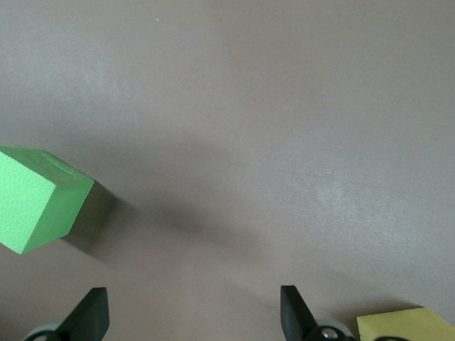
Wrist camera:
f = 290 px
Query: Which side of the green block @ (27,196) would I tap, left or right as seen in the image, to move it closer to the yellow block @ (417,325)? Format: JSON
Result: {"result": "left"}
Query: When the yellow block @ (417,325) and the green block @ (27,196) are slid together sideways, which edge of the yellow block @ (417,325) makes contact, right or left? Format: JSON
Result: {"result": "left"}
